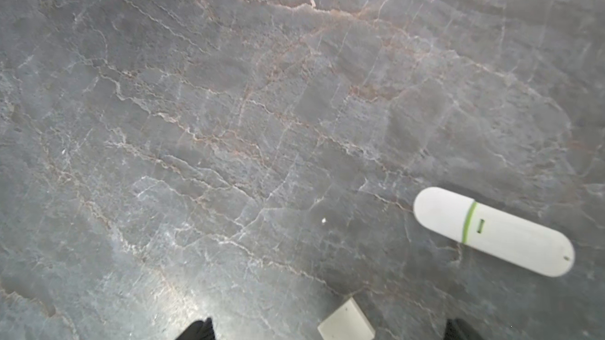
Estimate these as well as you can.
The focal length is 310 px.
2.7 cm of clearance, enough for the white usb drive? yep
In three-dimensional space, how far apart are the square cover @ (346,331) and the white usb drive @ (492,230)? 6.9 cm
